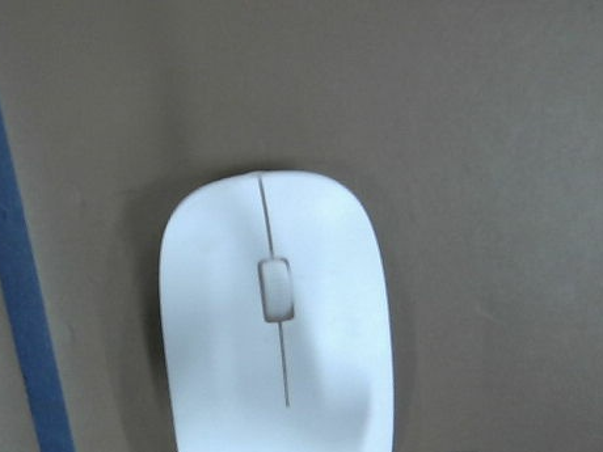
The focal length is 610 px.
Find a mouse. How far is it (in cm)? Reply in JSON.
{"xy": [275, 320], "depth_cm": 14.5}
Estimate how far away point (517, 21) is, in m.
0.154
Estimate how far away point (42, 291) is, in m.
0.162
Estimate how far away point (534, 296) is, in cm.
17.6
